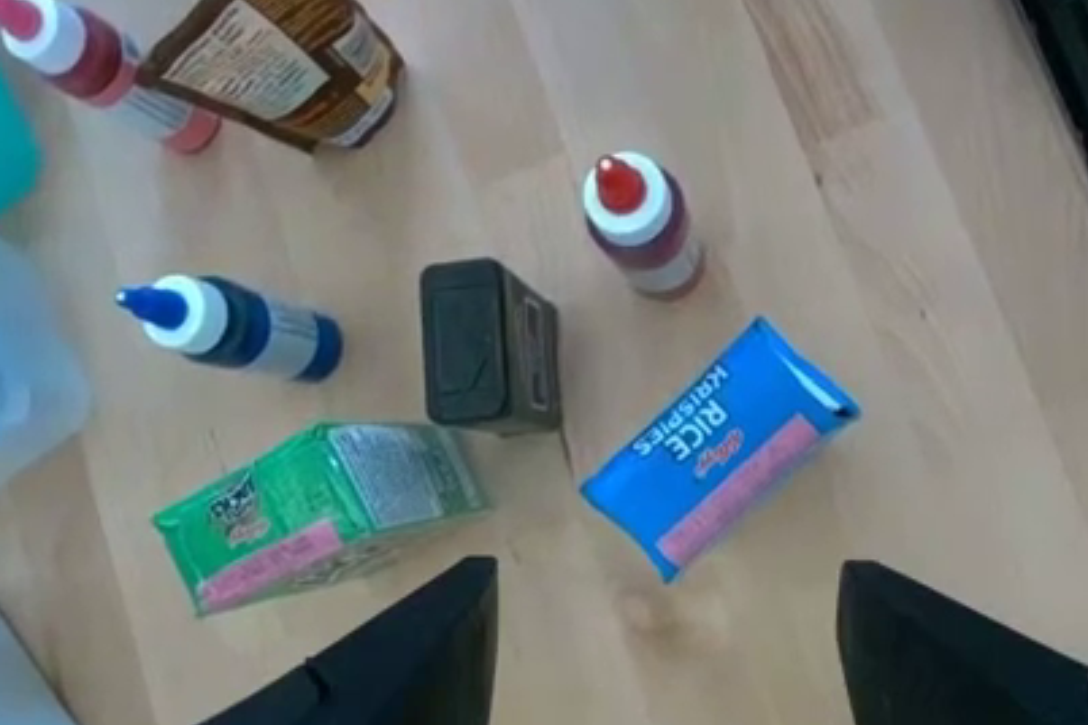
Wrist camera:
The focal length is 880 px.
the blue-capped bottle vs the green packet nearer camera ... The green packet
the blue-capped bottle width ... 1.3 in
